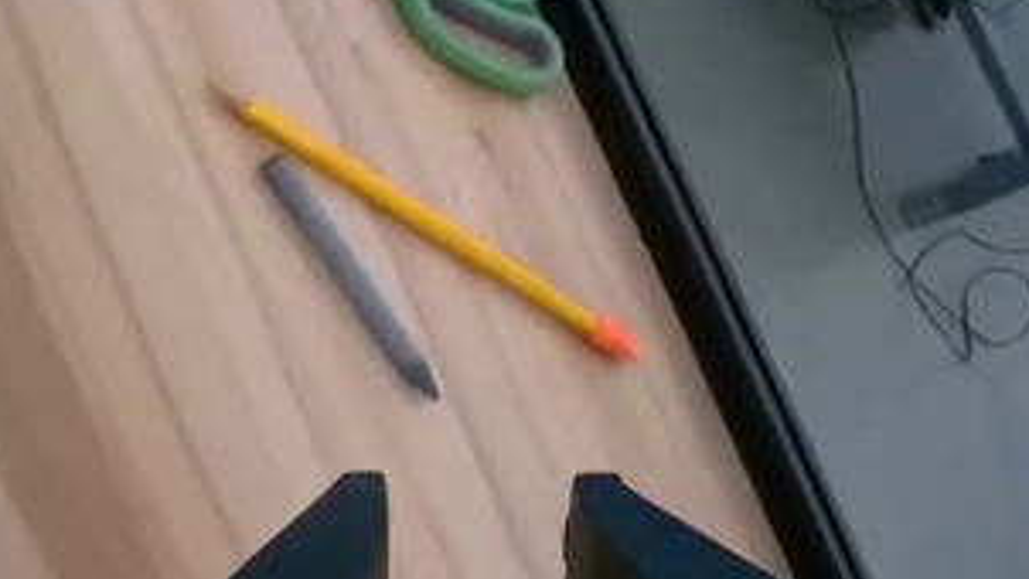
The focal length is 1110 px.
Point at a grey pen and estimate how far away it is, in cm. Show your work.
Pixel: (281, 171)
Opposite edges: (274, 158), (437, 398)
Span in pixels = sqrt((437 - 274)^2 + (398 - 158)^2) = 290 px
Physical span: about 8.8 cm
Depth = focal length * physical span / span in pixels = 1110 * 8.8 / 290 = 33.7 cm
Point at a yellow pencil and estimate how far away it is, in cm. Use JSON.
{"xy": [608, 335], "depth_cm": 40.0}
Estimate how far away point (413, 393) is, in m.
0.34
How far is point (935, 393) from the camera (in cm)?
237.1
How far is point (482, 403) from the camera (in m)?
0.36
